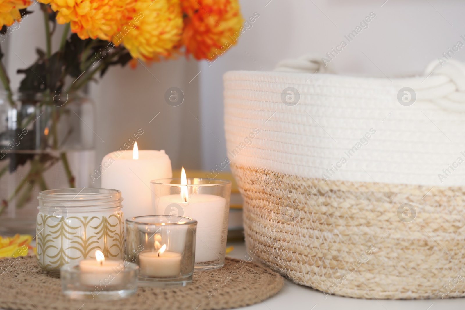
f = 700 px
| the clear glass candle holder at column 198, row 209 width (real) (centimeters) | 7.6 |
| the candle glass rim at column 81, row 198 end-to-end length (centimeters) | 7.7 |
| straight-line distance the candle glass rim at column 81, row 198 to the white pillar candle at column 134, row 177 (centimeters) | 8.3 |
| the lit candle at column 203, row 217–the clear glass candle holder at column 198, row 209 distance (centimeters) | 1.0 |
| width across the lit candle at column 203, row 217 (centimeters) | 6.6 |
